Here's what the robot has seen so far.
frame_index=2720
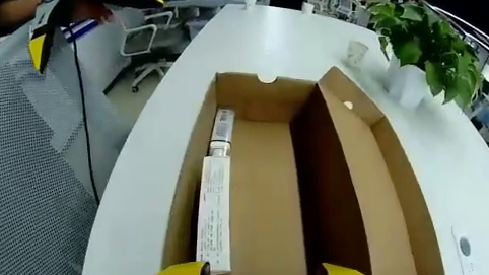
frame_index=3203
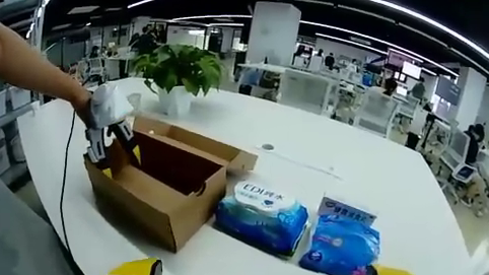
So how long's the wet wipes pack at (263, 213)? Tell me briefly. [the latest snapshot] close to 0.147 m
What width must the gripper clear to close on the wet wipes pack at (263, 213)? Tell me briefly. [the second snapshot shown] I'd put it at 0.102 m.
